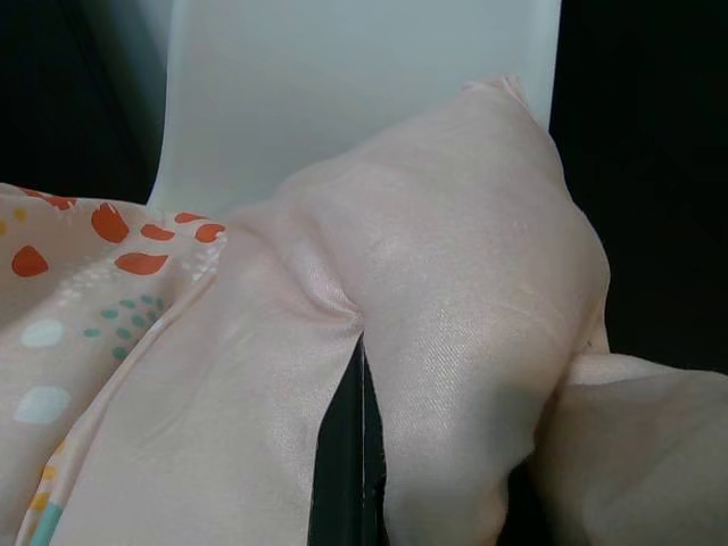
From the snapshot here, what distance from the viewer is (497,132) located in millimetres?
135

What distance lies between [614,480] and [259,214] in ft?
0.489

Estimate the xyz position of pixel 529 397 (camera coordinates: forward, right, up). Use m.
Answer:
(0.068, 0.024, -0.019)

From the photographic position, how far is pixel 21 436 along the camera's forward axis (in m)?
0.149

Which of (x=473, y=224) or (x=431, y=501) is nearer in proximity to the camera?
(x=431, y=501)

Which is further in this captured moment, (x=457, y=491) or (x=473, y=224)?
(x=473, y=224)

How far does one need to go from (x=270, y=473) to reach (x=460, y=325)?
0.179 feet

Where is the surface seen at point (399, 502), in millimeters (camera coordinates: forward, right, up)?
(65, 5, -33)

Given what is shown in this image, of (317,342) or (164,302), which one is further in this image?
(164,302)

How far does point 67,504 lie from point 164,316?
0.075m

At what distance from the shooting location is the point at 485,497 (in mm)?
63

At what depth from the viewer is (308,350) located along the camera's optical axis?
0.110m

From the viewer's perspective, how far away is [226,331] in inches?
5.44

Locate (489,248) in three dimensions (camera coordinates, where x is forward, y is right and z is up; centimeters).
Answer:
(8.2, 2.2, 0.3)

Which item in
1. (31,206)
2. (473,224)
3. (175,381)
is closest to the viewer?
(473,224)

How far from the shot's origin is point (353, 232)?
0.111 metres

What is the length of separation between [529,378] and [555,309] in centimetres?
1.4

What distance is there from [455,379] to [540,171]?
2.85 inches

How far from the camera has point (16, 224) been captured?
19.7 centimetres

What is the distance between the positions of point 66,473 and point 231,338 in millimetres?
69

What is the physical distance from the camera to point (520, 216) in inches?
3.65

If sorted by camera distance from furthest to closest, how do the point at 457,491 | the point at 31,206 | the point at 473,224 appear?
the point at 31,206, the point at 473,224, the point at 457,491

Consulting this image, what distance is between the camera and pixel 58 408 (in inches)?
6.15
